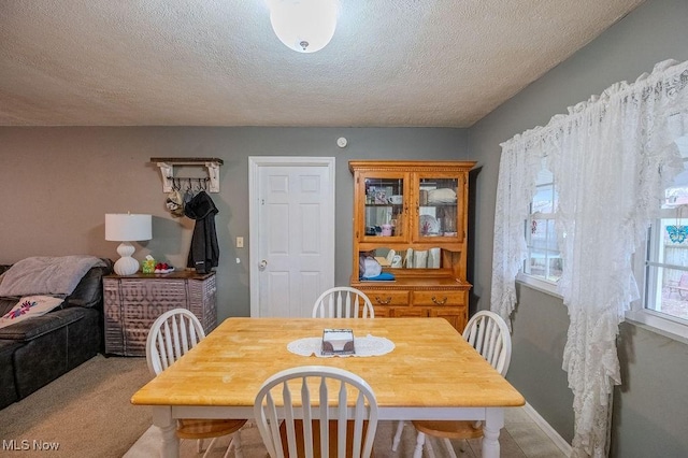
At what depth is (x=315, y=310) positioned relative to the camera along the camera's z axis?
2154 mm

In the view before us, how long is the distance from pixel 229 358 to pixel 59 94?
103 inches

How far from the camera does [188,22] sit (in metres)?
1.54

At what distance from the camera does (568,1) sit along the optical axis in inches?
54.3

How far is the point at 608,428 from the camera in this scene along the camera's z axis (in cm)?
148

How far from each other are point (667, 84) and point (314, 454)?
6.82ft

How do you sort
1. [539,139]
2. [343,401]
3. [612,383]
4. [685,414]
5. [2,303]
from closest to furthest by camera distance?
[343,401] < [685,414] < [612,383] < [539,139] < [2,303]

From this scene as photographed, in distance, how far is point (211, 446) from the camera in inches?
62.9

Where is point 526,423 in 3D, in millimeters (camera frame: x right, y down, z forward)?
(1272, 1355, 2123)

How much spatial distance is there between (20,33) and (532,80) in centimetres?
312

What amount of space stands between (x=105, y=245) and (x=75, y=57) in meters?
2.17

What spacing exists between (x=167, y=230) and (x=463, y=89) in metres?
3.24

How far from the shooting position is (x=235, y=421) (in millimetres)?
1478

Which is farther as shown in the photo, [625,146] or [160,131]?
[160,131]

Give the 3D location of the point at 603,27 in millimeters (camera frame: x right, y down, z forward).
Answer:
(1322, -1027, 1549)

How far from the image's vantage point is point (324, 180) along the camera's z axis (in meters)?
3.34

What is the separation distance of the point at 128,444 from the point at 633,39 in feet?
11.6

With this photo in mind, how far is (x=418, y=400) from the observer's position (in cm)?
112

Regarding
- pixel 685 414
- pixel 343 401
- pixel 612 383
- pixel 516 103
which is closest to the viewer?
pixel 343 401

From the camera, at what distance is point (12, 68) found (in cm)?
202

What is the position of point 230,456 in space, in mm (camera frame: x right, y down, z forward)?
(-671, 1344, 1798)

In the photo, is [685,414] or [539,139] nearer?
[685,414]
